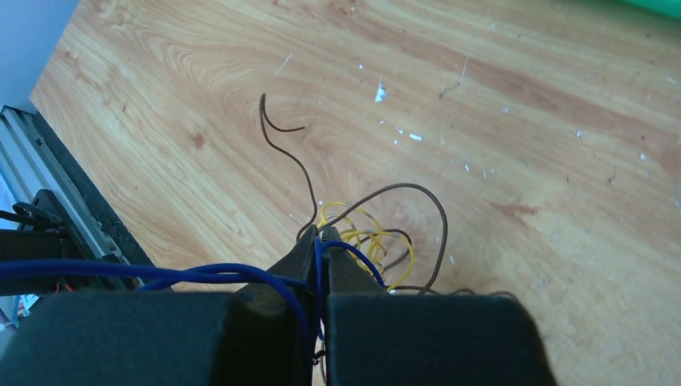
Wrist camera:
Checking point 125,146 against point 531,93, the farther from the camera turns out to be point 125,146.
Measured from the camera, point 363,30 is 25.6 centimeters away.
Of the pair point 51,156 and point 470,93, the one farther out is point 51,156.
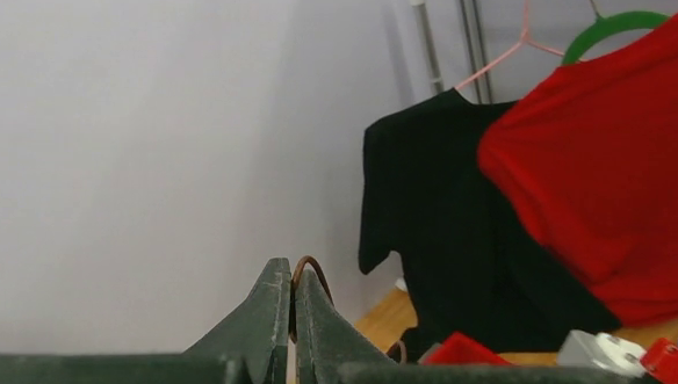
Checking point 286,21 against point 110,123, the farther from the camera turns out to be point 286,21.
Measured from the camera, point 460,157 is 74.7 centimeters away.
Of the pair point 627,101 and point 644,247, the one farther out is point 644,247.
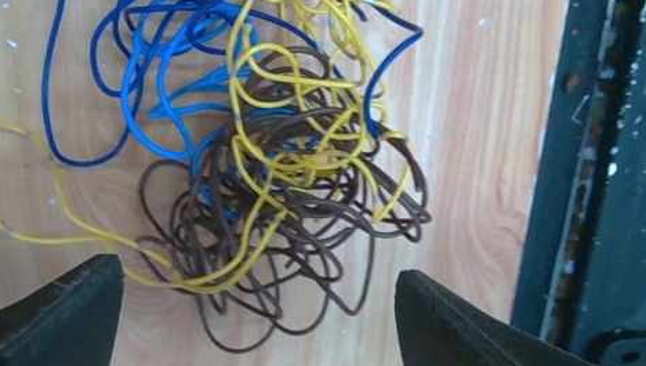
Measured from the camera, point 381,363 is 27.0 centimeters away.
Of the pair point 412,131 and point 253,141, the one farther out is point 412,131.
